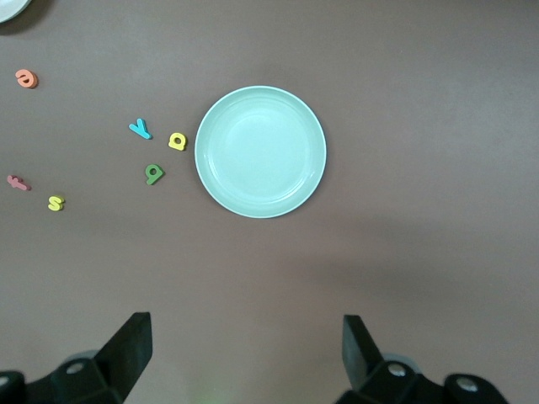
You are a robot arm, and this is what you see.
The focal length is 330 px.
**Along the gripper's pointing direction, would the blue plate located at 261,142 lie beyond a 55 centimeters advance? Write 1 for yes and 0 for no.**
0

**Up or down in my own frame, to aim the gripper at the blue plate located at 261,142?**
up

